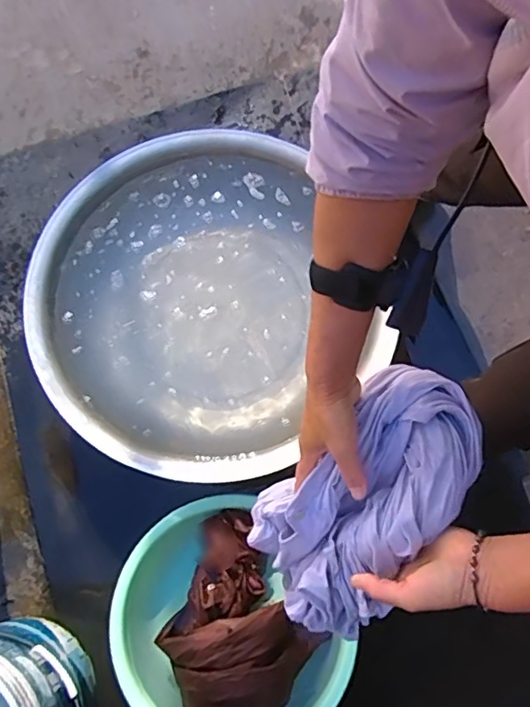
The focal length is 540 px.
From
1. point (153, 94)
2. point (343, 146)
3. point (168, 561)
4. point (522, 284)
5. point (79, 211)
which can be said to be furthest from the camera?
point (153, 94)

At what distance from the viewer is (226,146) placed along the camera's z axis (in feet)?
3.535

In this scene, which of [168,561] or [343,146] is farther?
[168,561]

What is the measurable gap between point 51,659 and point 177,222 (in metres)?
0.779

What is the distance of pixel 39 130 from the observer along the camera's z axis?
49.46 inches

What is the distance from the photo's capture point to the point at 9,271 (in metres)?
1.171

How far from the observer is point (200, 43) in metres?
1.327

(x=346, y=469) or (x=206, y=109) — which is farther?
(x=206, y=109)

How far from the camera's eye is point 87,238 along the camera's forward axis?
1.024 metres

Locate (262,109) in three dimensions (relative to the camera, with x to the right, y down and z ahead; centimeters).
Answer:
(-0.5, -58.2, 128.6)

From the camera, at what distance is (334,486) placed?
513 mm

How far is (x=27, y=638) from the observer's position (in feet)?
2.844

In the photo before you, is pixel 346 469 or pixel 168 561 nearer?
pixel 346 469

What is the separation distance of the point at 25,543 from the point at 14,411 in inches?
10.09

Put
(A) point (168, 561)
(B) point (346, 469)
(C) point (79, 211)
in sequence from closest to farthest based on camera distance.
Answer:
(B) point (346, 469) < (A) point (168, 561) < (C) point (79, 211)

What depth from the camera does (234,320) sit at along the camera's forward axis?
1.045m

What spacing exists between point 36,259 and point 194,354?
13.25 inches

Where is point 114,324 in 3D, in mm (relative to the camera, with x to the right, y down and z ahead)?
(-279, -53, 1000)

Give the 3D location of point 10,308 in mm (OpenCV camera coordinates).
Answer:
(-541, -95, 1144)

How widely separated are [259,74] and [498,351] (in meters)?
0.858

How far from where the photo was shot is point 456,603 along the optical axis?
17.20 inches

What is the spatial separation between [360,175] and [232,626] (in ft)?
2.363

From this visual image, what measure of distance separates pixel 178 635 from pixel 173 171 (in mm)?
843
